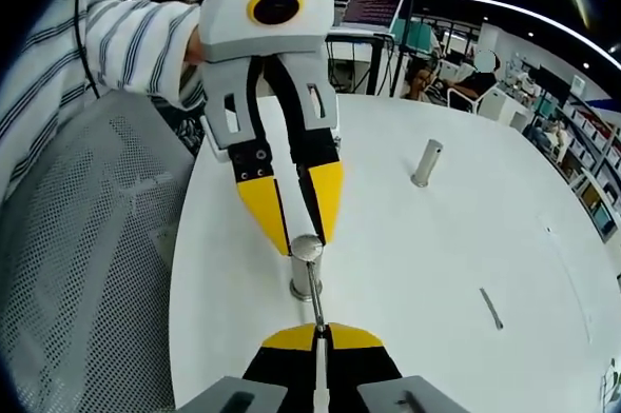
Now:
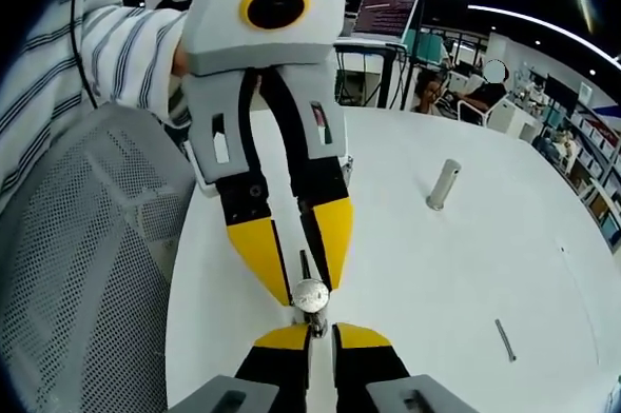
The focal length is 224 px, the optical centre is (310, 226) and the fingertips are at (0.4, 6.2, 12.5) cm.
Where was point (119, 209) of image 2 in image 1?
[121, 194]
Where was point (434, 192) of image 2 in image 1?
[419, 170]
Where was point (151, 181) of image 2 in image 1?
[151, 167]
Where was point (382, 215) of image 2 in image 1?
[369, 190]
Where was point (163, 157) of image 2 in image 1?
[163, 144]
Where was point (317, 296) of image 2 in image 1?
[312, 249]
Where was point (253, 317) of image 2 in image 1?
[254, 287]
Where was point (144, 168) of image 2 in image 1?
[145, 154]
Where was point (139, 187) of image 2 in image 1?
[140, 173]
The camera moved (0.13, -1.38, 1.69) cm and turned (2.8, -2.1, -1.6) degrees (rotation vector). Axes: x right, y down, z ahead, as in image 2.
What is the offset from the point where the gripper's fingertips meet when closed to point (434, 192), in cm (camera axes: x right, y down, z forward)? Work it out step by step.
In image 1: (419, 170)
Lens distortion: too large to triangulate
Depth ≈ 24.0 cm
Right of the camera ≈ 15.1 cm
Down from the camera ≈ -4.1 cm
From the fingertips = (right, down, depth) - fingertips = (15.1, -4.1, 24.0) - (0.4, 6.2, 12.5) = (14.7, -10.3, 11.5) cm
If I closed now, would that point be between the fingertips? no
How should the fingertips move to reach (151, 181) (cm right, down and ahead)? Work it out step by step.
In image 1: (151, 167)
Lens distortion: too large to triangulate
Depth ≈ 21.3 cm
Right of the camera ≈ -19.0 cm
Down from the camera ≈ -5.3 cm
From the fingertips = (right, down, depth) - fingertips = (-19.0, -5.3, 21.3) - (0.4, 6.2, 12.5) = (-19.4, -11.5, 8.8) cm
If I closed now, would that point be between the fingertips? no
